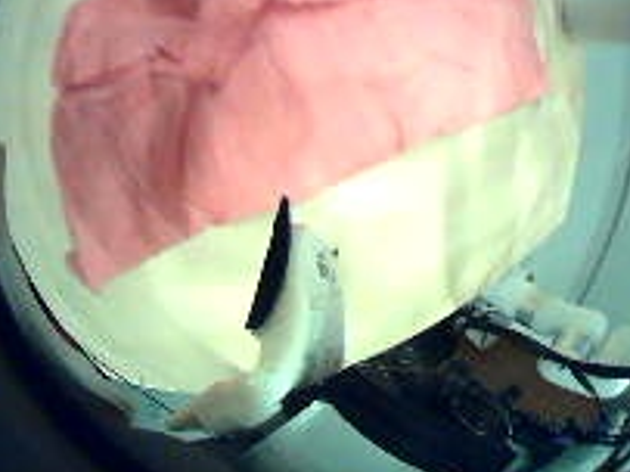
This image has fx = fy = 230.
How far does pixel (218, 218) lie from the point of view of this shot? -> The depth of pixel (218, 218) is 19.6 centimetres.
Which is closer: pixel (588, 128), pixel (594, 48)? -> Of pixel (588, 128) and pixel (594, 48), nearest the camera position is pixel (594, 48).
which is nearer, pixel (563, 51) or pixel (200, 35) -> Between pixel (563, 51) and pixel (200, 35), the one that comes first in depth is pixel (200, 35).
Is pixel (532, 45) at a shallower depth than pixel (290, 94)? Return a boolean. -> False
